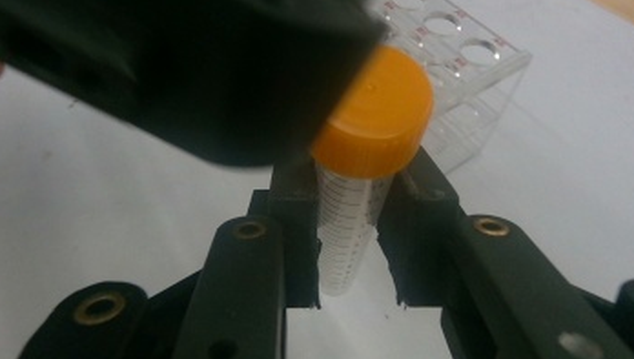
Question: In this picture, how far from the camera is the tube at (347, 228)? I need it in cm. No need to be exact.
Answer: 9 cm.

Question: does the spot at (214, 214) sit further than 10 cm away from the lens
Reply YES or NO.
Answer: YES.

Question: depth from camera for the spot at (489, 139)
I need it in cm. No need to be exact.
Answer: 24 cm.

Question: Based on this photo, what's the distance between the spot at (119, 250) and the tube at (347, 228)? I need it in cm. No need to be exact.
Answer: 16 cm.

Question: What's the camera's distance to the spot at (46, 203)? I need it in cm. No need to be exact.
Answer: 22 cm.

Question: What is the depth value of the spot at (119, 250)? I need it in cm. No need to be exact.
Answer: 20 cm.

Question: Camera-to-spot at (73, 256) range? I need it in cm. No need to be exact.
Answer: 20 cm.

